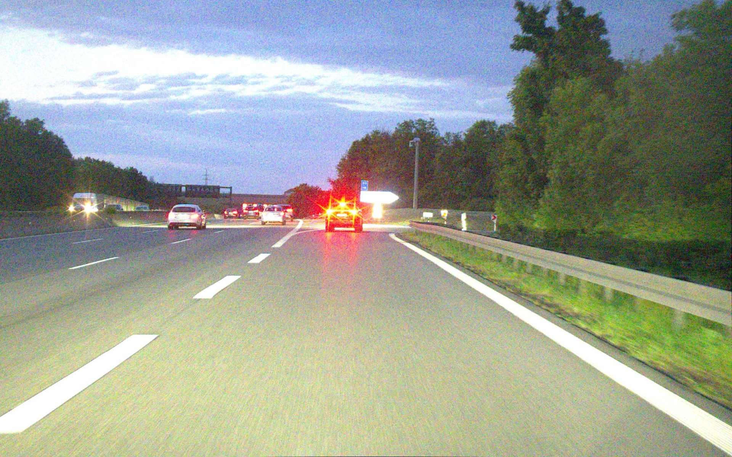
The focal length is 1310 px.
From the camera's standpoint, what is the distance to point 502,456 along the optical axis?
7.83 metres

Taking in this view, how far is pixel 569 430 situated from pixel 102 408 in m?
3.37

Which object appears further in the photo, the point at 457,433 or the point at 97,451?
the point at 457,433

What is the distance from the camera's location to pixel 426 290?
22.2m

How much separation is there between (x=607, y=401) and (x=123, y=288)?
45.6ft

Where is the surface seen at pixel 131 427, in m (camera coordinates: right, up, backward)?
(-1.56, -1.36, -8.77)

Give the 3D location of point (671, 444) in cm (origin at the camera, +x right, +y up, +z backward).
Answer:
(192, -137, -815)

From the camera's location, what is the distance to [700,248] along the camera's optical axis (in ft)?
81.3

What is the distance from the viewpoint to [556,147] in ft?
140

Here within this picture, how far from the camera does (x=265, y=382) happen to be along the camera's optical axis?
1097cm

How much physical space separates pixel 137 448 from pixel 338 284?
1580cm

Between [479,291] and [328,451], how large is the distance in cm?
1434

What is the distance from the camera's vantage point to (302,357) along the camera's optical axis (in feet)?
41.6

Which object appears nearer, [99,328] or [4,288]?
[99,328]

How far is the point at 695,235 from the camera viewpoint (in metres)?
25.3

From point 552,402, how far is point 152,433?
3.10 meters

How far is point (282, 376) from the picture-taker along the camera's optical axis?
37.1ft

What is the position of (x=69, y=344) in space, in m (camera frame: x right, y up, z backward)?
(-3.10, -1.27, -13.81)

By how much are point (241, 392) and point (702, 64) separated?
888 inches

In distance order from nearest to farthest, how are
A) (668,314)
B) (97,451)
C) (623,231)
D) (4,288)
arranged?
(97,451) < (668,314) < (4,288) < (623,231)

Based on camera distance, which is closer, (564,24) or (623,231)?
(623,231)

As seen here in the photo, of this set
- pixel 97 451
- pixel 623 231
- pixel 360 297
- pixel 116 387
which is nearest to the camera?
pixel 97 451

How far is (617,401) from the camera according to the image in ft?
32.3
